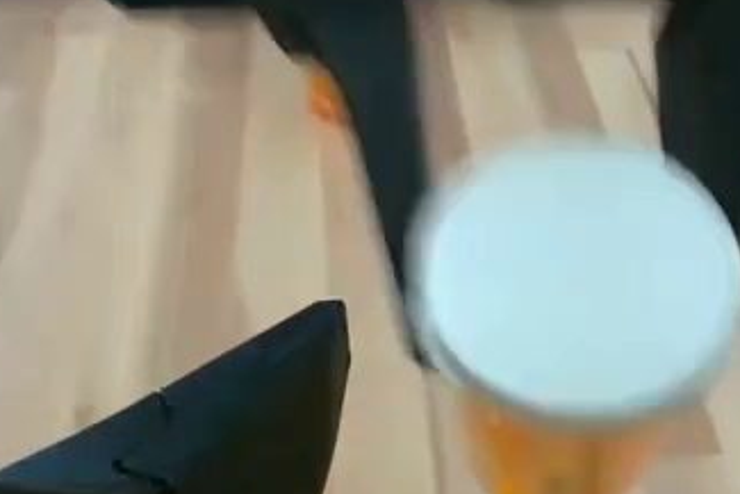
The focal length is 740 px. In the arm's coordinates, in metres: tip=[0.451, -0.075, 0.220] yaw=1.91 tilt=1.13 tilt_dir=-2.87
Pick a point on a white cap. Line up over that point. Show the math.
White cap: at (574, 249)
Where the gripper would land: (551, 331)
Gap right in the picture ≈ -0.001 m
Gap up in the picture ≈ -0.003 m
Picture right, in the arm's axes = (cos(yaw), sin(yaw)) = (cos(1.91), sin(1.91)) = (-0.333, 0.943)
Picture up, in the arm's axes = (-sin(yaw), cos(yaw)) = (-0.943, -0.333)
Move = gap right × picture right + gap up × picture up = -0.001 × (-0.333, 0.943) + (-0.003) × (-0.943, -0.333) = (0.003, 0.000) m
Target = tip + move = (0.451, -0.075) + (0.003, 0.000) = (0.454, -0.075) m
Length of the move = √(0.003² + 0.000²) = 0.003 m
Lined up already (within 0.02 m)? 0.003 < 0.02, so yes
